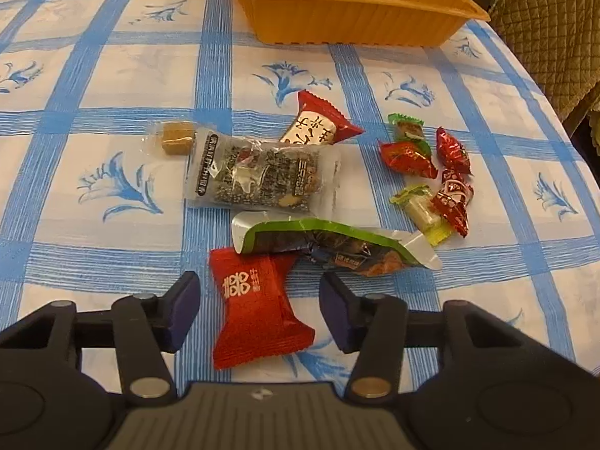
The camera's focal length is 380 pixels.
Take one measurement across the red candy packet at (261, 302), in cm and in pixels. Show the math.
True size ≈ 4.9 cm
Opposite edges: (260, 255), (264, 358)
Size in pixels = √((264 - 260)² + (358 - 255)²) = 103 px
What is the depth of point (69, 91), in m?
0.269
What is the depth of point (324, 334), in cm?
18.4
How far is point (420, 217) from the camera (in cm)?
22.5
